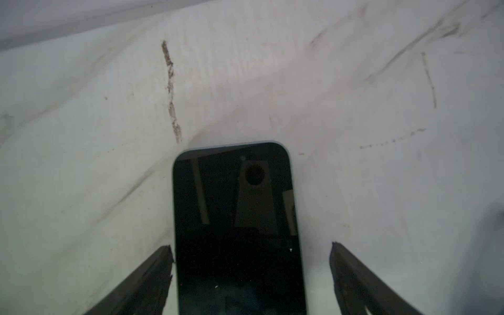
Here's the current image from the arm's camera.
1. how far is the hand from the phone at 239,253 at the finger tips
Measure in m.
0.009 metres
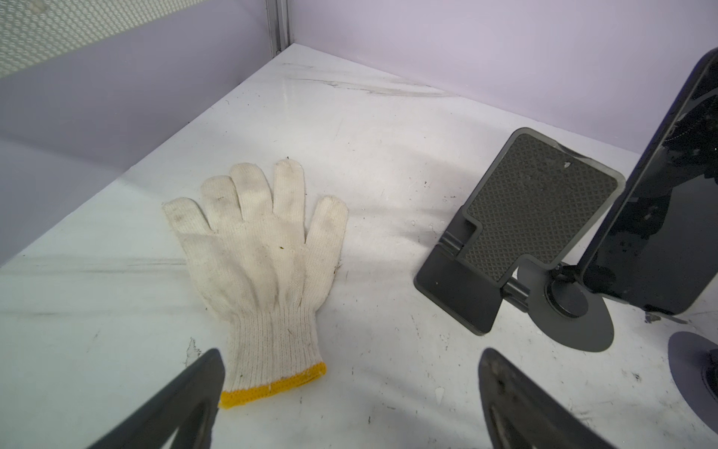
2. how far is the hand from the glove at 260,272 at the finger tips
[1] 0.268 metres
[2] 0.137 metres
[2]
